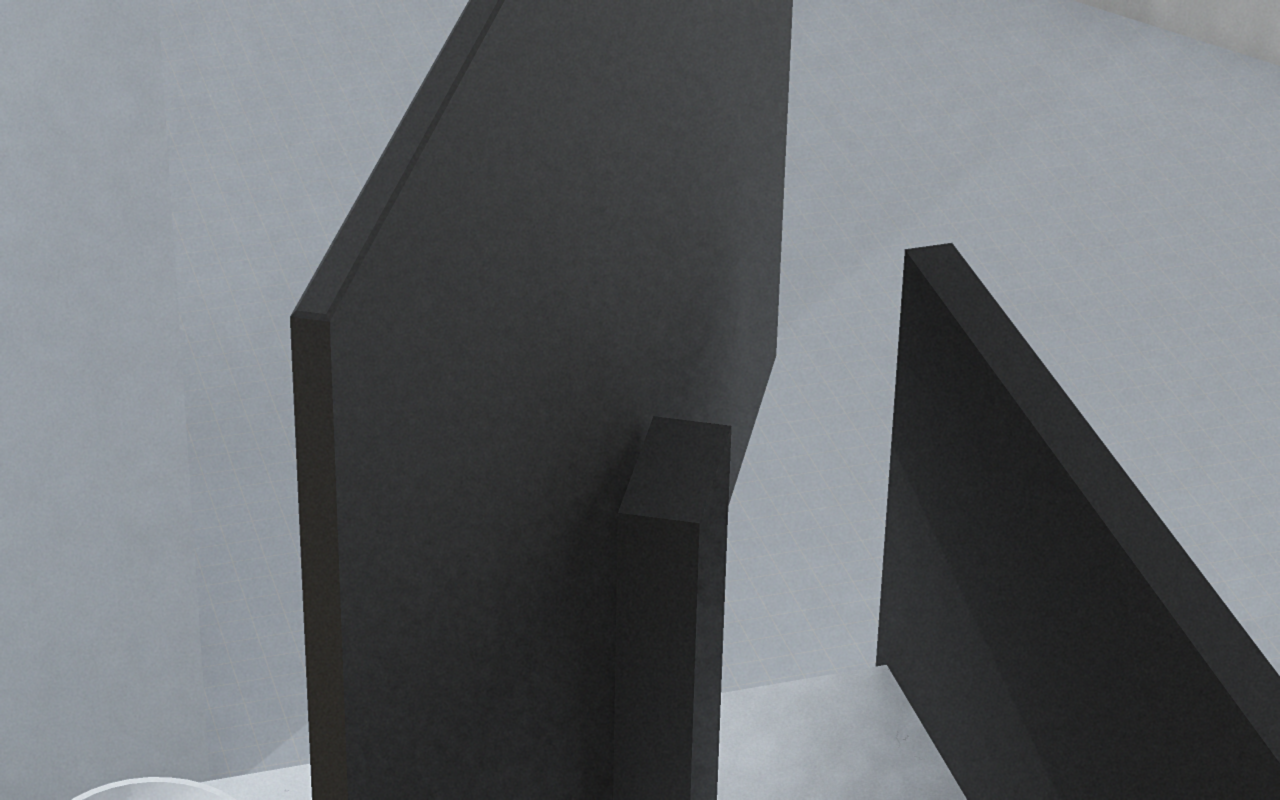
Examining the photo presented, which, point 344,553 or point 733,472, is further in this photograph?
point 733,472

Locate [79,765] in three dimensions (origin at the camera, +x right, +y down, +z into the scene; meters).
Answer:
(-0.401, 0.262, 2.371)

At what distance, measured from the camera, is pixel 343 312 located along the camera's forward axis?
0.647 meters

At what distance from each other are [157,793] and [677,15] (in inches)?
17.56

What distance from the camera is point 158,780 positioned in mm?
1296

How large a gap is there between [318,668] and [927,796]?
0.675 meters

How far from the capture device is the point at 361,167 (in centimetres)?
324.4

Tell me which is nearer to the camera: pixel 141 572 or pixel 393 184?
pixel 393 184

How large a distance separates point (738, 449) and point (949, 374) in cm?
8.6

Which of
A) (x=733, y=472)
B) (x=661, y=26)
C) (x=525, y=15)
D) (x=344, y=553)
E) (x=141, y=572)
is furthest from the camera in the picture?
(x=141, y=572)

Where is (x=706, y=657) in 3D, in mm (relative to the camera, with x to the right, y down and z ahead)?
(21, 81, 1046)

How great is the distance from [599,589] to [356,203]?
333mm

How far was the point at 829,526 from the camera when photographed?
2738 millimetres

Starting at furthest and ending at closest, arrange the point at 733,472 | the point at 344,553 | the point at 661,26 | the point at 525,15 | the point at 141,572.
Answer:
the point at 141,572 > the point at 733,472 > the point at 661,26 > the point at 525,15 > the point at 344,553

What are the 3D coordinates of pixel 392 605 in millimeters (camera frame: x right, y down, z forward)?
(-54, 45, 720)

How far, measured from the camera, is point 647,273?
1.006 meters

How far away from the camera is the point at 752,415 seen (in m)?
1.302

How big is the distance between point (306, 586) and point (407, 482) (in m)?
0.054

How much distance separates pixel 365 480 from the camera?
0.681 meters

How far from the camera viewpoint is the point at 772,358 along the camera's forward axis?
1344mm

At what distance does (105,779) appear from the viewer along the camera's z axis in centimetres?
238.5

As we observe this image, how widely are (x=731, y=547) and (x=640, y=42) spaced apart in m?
1.782

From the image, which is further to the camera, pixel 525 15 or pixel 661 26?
pixel 661 26
